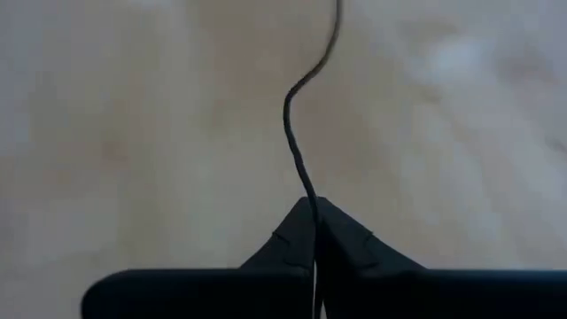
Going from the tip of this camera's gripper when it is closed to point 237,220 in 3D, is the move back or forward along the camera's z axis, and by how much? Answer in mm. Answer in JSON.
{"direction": "forward", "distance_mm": 24}

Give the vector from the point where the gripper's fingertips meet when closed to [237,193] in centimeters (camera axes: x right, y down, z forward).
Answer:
(-3.4, -0.3, 2.9)

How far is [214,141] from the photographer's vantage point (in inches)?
5.84

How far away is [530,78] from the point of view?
173 millimetres

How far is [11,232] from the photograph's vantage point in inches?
4.98

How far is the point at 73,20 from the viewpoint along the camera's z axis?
0.583 feet

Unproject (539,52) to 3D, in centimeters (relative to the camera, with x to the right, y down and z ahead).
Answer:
(16.1, -6.9, 18.2)

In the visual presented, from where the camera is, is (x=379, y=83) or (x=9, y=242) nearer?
(x=9, y=242)

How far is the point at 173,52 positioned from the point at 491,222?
0.634ft

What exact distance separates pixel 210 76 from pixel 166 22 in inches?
2.07

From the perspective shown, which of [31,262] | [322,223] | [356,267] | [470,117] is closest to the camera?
[356,267]

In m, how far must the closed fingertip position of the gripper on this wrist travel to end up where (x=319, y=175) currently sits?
0.036

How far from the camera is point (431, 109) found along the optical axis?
16.1cm

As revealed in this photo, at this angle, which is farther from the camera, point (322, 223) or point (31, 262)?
point (31, 262)

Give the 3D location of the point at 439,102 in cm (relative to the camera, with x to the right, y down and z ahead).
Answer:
(8.7, -3.4, 16.3)

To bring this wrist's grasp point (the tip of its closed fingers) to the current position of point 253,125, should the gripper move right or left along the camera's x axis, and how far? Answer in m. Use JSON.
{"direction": "left", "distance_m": 0.028}

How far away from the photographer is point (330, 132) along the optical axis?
15.3 cm

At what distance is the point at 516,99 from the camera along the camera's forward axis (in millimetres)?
167

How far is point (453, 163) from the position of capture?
0.148m

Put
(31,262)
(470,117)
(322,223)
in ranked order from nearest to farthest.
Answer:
(322,223) < (31,262) < (470,117)

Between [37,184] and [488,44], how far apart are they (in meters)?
0.267

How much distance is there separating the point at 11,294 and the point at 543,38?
1.047 ft

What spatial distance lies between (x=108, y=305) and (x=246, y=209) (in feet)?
0.324

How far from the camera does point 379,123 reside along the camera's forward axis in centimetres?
15.6

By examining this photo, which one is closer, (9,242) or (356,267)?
(356,267)

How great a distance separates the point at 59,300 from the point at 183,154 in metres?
0.078

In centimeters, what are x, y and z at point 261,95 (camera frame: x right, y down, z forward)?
(-1.4, -3.7, 16.1)
